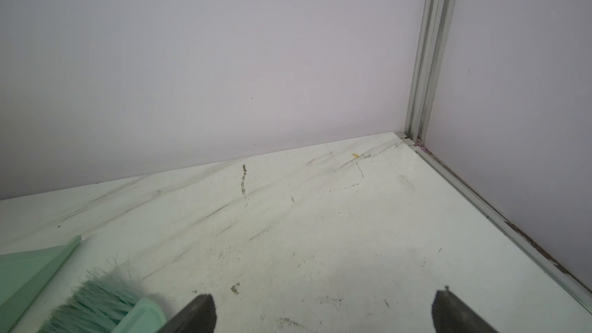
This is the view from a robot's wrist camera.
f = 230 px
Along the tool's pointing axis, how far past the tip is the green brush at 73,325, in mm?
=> 57 millimeters
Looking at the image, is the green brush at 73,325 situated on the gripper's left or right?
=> left
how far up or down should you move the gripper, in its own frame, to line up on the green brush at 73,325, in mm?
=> 103 millimeters down
